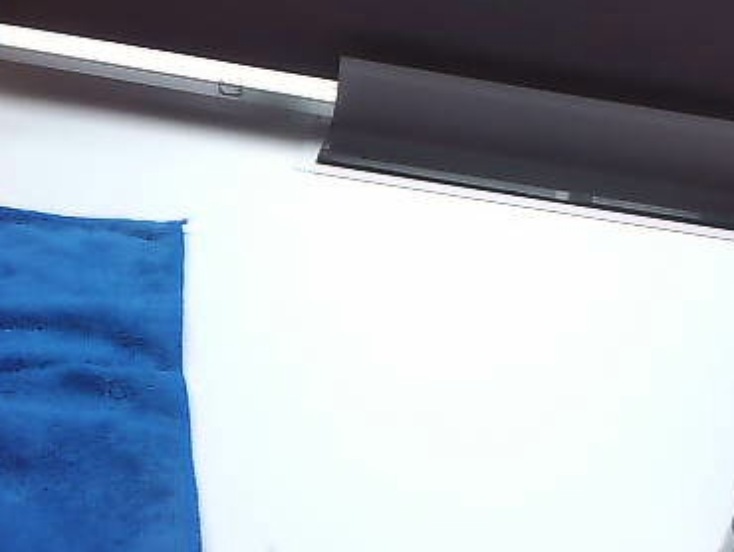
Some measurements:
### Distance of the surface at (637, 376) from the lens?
Approximately 44.9 cm.

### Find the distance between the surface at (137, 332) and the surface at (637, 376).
I'd say 24.4 cm.

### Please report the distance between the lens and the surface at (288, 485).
Looks like 35.1 cm.

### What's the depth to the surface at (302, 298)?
47.5 cm, roughly.

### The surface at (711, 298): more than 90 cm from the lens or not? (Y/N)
N

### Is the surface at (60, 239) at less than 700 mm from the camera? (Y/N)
Y

